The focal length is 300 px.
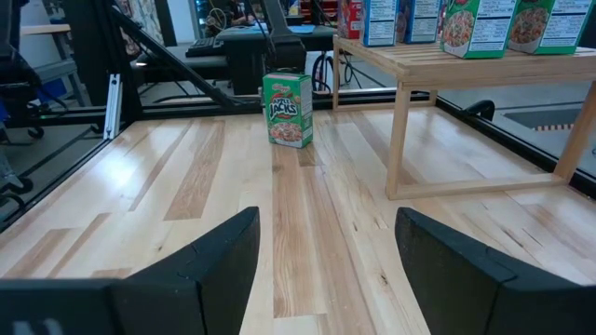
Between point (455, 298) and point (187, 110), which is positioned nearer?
point (455, 298)

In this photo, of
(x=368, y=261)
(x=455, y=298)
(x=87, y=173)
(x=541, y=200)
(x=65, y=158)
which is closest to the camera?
(x=455, y=298)

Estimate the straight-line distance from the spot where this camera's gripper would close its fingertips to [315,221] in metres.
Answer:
0.258

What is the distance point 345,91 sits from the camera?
0.789 meters

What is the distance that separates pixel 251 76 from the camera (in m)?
1.089

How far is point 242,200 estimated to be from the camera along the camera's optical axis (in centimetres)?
40.8

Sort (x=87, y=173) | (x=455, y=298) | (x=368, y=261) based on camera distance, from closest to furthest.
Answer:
(x=455, y=298), (x=368, y=261), (x=87, y=173)

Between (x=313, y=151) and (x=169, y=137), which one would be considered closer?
(x=313, y=151)

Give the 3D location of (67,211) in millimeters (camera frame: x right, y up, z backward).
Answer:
(-313, -56, -395)

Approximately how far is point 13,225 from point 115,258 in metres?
0.169

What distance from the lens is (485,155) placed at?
1.649 ft

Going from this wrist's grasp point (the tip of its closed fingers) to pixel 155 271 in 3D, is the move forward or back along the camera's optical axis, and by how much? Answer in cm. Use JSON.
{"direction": "back", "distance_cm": 4.8}

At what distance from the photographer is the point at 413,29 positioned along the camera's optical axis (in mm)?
448

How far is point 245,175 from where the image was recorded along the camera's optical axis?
1.533ft

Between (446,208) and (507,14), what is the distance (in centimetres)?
22.1

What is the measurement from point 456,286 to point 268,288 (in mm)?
235

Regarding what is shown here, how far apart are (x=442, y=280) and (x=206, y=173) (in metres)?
0.444

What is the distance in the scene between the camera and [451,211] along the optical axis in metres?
0.366

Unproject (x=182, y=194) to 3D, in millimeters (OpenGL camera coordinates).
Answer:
(-171, -35, -427)

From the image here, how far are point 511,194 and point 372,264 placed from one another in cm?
23.6

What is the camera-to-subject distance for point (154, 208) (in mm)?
397

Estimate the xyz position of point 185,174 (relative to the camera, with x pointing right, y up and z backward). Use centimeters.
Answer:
(-18.5, -0.7, -47.6)

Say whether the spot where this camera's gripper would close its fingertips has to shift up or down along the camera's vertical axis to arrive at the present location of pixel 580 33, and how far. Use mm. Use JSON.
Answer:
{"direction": "up", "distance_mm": 167}

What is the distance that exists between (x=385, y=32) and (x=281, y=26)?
0.283 meters

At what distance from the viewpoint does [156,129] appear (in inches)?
25.86

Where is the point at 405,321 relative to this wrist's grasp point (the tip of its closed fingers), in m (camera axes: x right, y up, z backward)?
(0.074, -0.105, -0.134)

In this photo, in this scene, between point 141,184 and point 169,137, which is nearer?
point 141,184
